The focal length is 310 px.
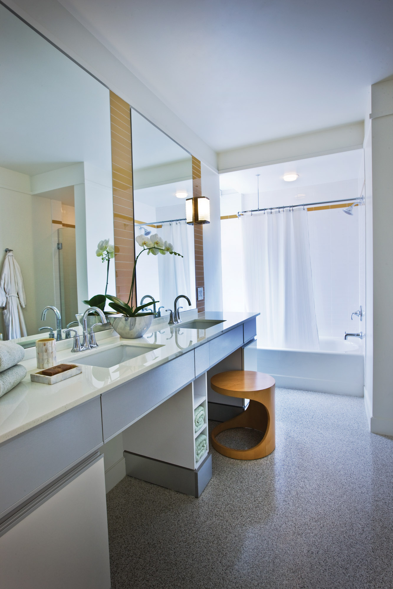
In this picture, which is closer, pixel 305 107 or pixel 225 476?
pixel 225 476

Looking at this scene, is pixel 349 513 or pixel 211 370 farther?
pixel 211 370

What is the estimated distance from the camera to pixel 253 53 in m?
1.90

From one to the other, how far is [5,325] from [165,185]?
5.55 ft

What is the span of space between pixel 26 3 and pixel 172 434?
2.12 meters

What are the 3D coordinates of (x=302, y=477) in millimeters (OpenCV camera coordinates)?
(623, 1083, 1854)

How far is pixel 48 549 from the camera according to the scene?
0.82 m

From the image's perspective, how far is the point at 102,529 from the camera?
102 cm

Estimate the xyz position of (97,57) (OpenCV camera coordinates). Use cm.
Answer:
(-55, -130, 173)

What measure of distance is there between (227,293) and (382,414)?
262 cm

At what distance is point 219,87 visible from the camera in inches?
87.7

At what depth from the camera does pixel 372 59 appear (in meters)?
2.00

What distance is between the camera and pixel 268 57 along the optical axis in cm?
195

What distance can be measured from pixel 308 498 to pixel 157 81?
2736 mm

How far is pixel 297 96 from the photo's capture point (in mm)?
2398

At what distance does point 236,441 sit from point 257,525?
82cm

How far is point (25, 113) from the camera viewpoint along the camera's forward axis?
1298mm

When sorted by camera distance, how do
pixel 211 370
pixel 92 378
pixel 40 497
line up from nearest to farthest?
pixel 40 497 → pixel 92 378 → pixel 211 370

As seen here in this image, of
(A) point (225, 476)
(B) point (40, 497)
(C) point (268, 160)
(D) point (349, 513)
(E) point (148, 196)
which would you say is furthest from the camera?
(C) point (268, 160)

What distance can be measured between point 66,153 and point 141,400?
1.22m

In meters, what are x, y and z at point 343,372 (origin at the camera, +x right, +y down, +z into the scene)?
(1.45, 0.77, 3.10)

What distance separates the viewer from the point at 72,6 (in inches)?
60.7

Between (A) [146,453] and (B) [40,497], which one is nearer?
(B) [40,497]
